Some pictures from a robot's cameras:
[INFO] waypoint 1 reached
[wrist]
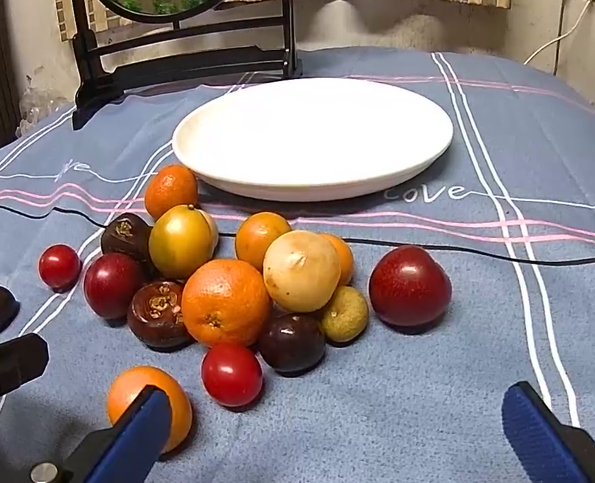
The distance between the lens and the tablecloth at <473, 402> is 159 millimeters.
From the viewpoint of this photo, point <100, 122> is 521 millimeters away.
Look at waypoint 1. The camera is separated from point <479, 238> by 241 millimeters.
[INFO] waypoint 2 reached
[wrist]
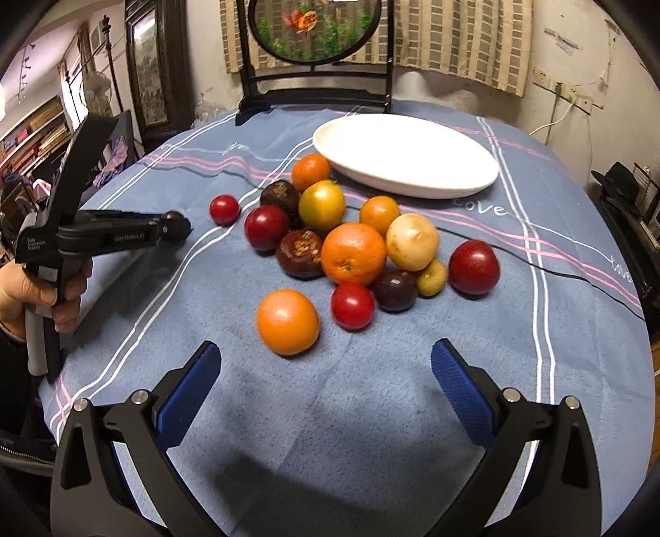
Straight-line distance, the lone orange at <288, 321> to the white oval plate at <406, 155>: 302 millimeters.
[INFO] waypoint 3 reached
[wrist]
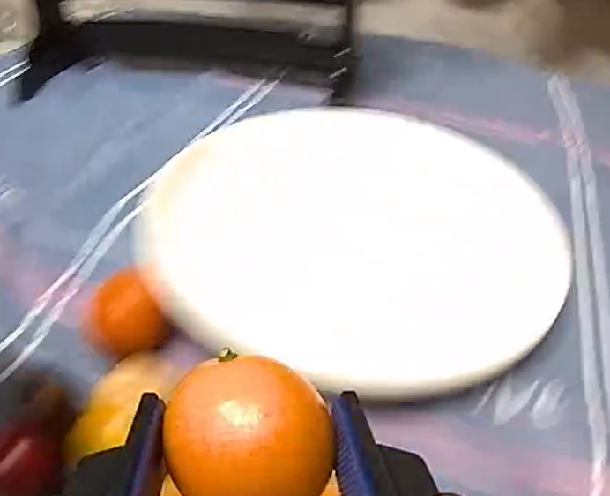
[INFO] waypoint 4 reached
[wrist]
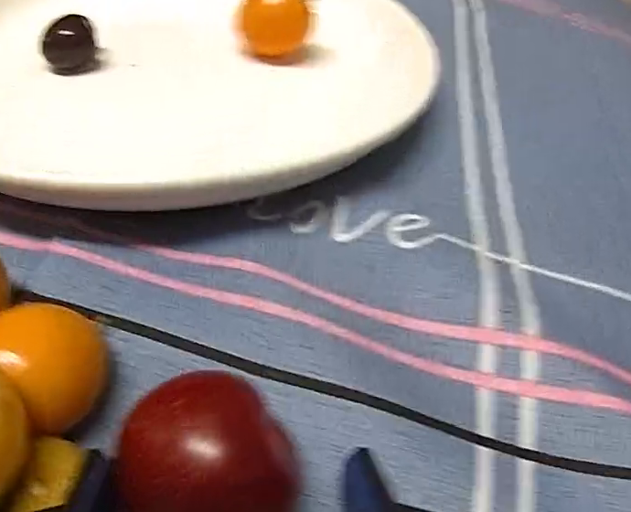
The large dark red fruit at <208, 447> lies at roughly 102 millimeters from the camera.
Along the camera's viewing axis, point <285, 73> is 263 millimeters out.
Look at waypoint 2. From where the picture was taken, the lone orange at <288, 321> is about 135 millimeters away.
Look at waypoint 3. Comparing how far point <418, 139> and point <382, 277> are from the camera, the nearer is point <382, 277>.
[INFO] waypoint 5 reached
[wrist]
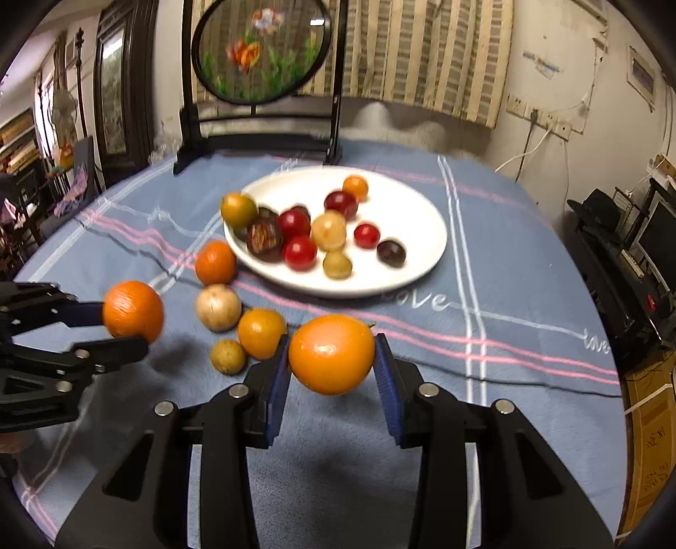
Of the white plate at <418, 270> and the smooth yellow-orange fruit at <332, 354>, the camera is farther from the white plate.
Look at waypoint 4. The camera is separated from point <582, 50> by 334 millimeters.
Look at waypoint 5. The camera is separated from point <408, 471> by 128 millimeters.
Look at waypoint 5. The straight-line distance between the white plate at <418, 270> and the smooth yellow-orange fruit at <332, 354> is 152 millimeters.
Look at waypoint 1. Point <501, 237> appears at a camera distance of 239 millimeters.
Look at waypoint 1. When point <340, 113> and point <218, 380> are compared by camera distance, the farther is point <340, 113>.
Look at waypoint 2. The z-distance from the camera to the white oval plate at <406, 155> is 325 millimeters.
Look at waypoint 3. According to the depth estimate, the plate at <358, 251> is 334 millimeters from the camera.
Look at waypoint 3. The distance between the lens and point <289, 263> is 322 millimeters.
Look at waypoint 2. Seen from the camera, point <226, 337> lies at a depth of 161 millimeters.
